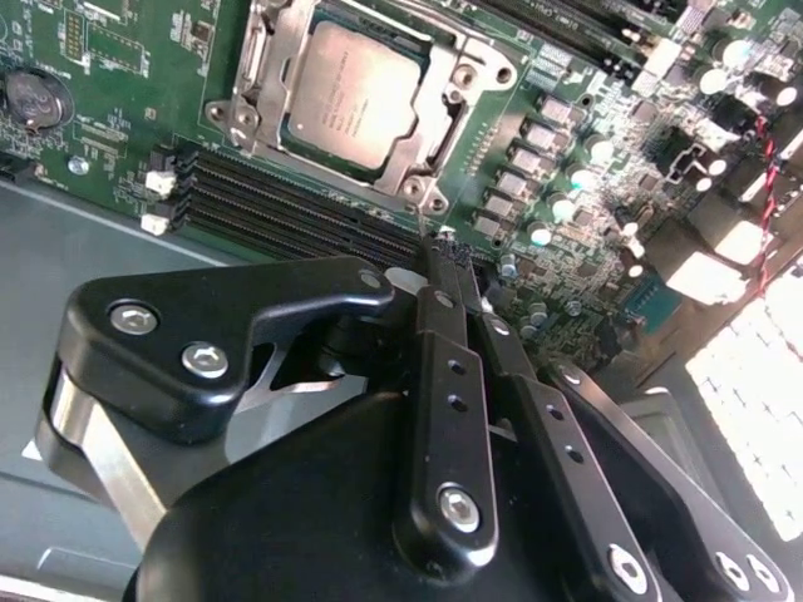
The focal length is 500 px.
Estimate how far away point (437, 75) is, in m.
0.17
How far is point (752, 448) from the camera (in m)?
0.17
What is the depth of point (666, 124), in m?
0.18
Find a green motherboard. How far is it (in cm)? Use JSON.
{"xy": [581, 128], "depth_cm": 18.7}
